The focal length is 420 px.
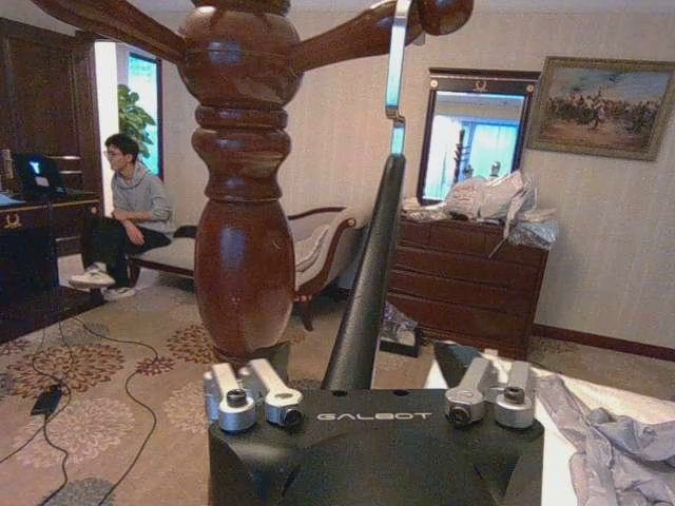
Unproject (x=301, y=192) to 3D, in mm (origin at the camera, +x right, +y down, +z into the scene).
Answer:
(-330, -566, 3581)

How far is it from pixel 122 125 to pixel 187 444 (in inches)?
135.98

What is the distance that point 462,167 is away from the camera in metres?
3.126

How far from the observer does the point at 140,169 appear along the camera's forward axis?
309.2 centimetres

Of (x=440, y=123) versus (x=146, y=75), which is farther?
(x=146, y=75)

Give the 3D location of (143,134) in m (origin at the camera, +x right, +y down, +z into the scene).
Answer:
(-1.921, -1.217, 4.057)

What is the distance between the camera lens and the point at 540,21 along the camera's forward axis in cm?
280.4

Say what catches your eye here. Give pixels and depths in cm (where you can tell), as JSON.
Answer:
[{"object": "coat stand", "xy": [245, 233], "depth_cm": 31.5}, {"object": "black hanger", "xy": [371, 274]}]

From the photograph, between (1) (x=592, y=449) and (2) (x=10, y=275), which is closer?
(1) (x=592, y=449)

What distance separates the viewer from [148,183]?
3.106 m

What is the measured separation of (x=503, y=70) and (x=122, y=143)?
2779mm

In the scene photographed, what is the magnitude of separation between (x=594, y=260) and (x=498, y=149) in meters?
1.090

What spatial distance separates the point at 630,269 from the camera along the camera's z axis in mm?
2991

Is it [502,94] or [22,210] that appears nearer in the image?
[22,210]

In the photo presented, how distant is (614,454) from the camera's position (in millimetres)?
933

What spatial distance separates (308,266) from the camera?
294.8cm

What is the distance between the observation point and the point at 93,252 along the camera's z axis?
293.5 cm

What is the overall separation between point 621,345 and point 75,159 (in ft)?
16.403
